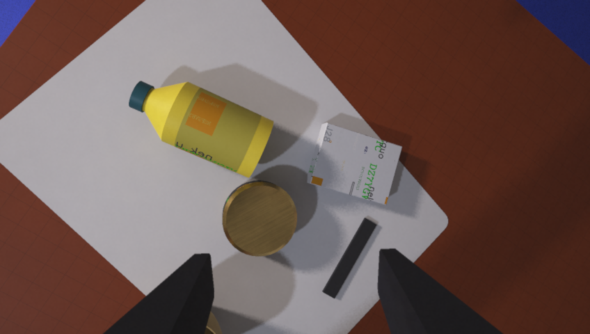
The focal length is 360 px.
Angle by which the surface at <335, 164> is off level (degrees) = 0 degrees
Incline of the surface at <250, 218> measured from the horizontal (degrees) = 0 degrees
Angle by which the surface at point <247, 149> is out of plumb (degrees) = 77 degrees
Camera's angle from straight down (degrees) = 11 degrees
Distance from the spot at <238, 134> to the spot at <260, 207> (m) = 0.09 m
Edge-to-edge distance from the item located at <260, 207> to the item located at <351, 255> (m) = 0.08 m
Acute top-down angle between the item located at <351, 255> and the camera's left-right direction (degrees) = 58 degrees
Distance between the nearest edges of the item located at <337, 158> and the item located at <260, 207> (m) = 0.03 m
